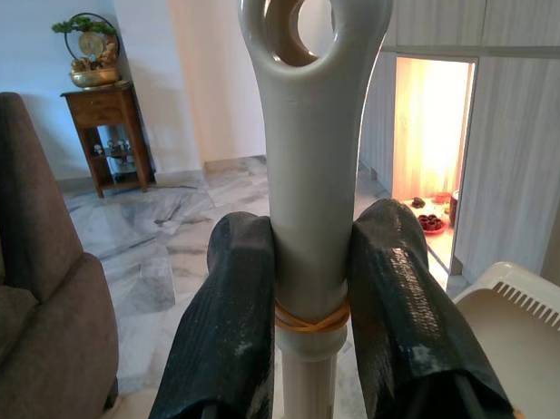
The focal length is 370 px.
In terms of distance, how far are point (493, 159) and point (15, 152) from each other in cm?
116.9

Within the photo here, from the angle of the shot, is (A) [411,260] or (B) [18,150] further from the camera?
(B) [18,150]

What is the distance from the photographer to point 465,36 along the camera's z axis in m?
1.082

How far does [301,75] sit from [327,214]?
0.030 meters

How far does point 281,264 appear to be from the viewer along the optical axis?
0.091 m

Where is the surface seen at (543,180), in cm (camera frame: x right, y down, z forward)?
(60.0, -6.7, 83.5)

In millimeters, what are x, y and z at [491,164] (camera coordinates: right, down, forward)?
(588, -125, 1022)

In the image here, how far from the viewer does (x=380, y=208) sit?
107mm

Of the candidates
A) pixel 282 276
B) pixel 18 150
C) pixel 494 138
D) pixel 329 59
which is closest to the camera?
pixel 329 59

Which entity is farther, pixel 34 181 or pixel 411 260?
pixel 34 181

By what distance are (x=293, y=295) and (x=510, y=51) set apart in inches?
41.50

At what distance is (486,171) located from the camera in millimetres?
1052

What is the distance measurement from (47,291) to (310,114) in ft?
2.856

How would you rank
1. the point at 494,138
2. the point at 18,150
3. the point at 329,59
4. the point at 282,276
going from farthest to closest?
the point at 494,138 → the point at 18,150 → the point at 282,276 → the point at 329,59

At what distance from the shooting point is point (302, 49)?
74 mm

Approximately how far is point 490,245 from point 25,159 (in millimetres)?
1213

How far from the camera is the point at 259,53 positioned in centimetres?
7.1

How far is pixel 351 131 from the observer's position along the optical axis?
7.9 cm

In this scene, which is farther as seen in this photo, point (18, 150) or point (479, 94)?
point (479, 94)

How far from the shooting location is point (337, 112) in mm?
71

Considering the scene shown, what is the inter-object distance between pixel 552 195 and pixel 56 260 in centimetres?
109.3

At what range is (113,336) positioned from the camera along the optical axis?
926mm

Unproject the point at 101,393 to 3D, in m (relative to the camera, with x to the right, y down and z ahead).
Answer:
(-0.419, 0.430, 0.868)
